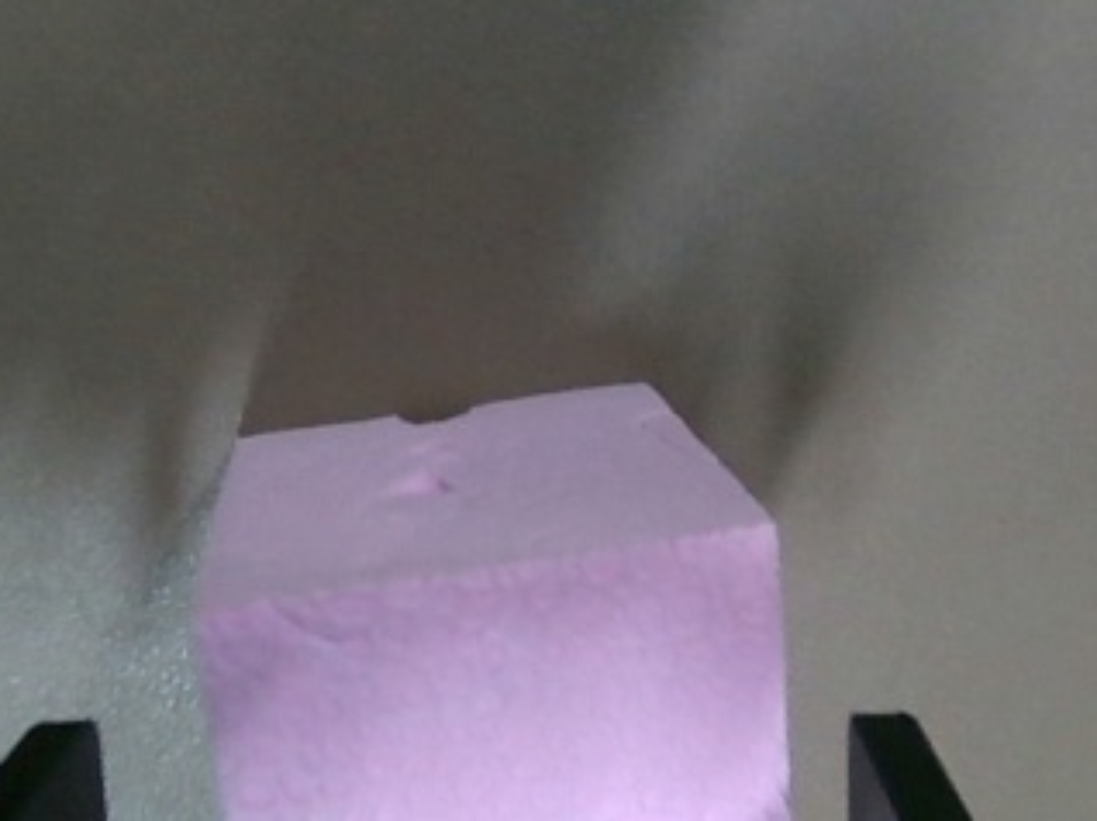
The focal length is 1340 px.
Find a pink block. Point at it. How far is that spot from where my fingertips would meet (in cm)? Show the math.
Where the fingertips would meet: pixel (479, 740), depth ≈ 16.4 cm
Pink block: pixel (495, 626), depth ≈ 13.4 cm
Forward = object depth - fingertip depth = 13.4 - 16.4 = -3.0 cm
Right of the fingertips ≈ 0.4 cm
Down from the fingertips ≈ -2.2 cm
Total distance = sqrt(forward^2 + right^2 + down^2) = sqrt((-3.0)^2 + 0.4^2 + (-2.2)^2) = 3.7 cm
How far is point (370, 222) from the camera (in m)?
0.186
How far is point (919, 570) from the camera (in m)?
0.209
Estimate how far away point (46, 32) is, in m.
0.174
